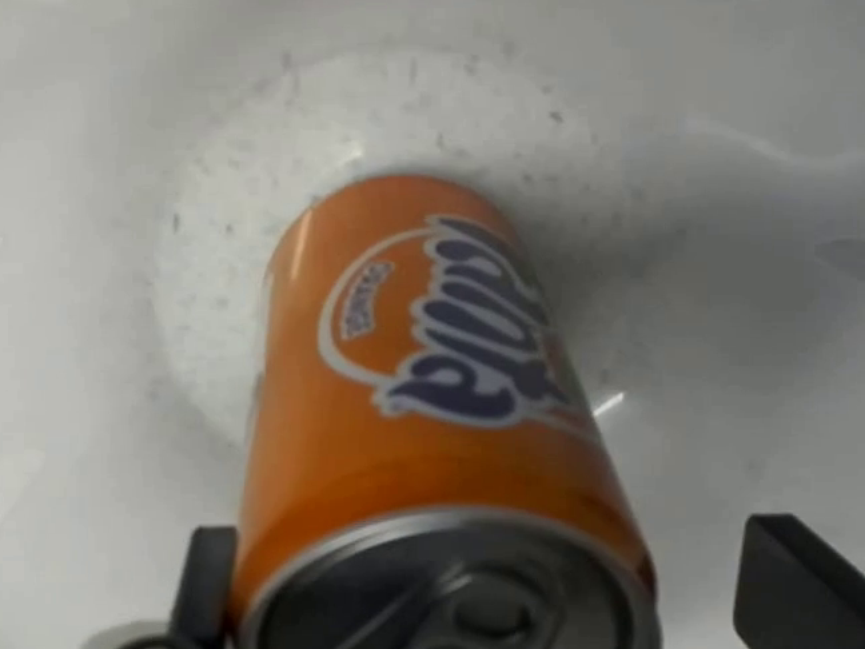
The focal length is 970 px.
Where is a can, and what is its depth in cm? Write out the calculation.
Position in the image: (441, 586)
Endpoints: (242, 501), (606, 454)
Size in the image = √((606 - 242)² + (501 - 454)²) = 367 px
Actual size ≈ 5.1 cm
Depth = focal length × actual size / size in the image = 970 × 5.1 / 367 = 13.5 cm
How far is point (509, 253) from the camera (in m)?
0.173
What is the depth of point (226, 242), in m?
0.203
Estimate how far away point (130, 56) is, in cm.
18.0
